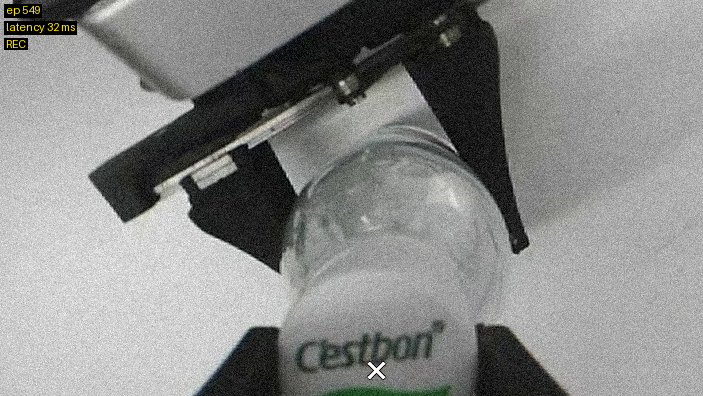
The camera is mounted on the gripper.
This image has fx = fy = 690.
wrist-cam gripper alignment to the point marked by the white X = Left: 0.0 inches and up: 0.5 inches.
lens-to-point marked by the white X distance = 4.0 inches.
